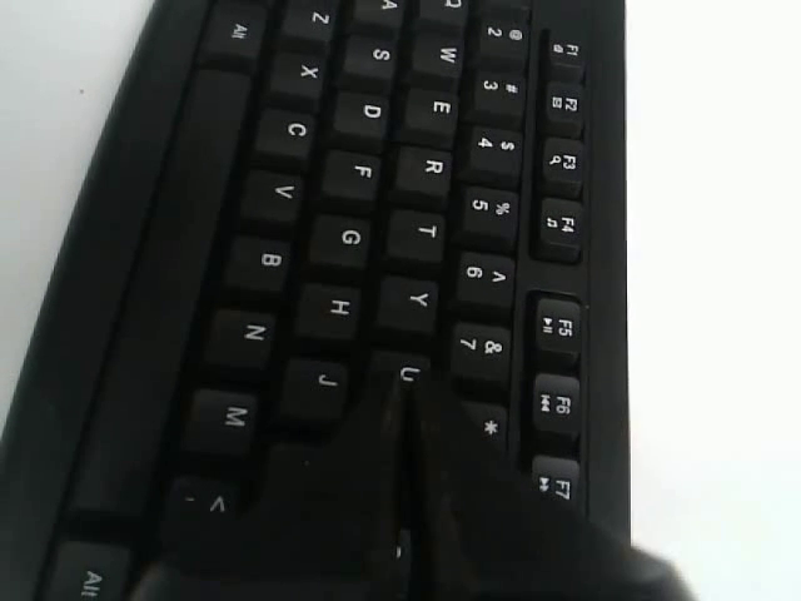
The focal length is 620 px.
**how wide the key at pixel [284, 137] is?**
Approximately 1.4 cm

